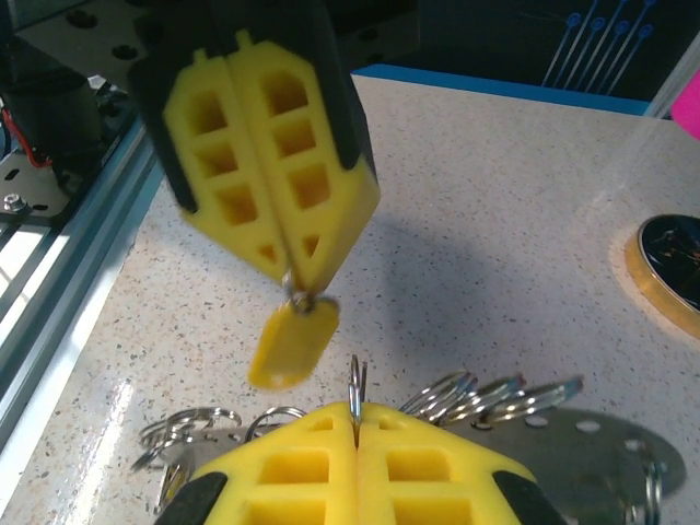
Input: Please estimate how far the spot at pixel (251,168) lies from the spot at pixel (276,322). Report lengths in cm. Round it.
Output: 4
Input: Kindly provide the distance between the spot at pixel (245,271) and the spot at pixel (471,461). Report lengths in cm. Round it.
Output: 28
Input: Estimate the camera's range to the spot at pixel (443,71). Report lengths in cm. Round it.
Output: 65
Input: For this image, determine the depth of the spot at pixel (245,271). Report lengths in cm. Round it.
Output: 32
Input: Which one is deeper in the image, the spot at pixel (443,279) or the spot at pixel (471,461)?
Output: spot at pixel (443,279)
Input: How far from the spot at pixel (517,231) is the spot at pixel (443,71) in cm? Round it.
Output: 36
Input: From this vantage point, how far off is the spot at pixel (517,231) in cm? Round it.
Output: 40
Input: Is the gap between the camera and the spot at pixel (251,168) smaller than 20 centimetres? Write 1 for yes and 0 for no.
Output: 1
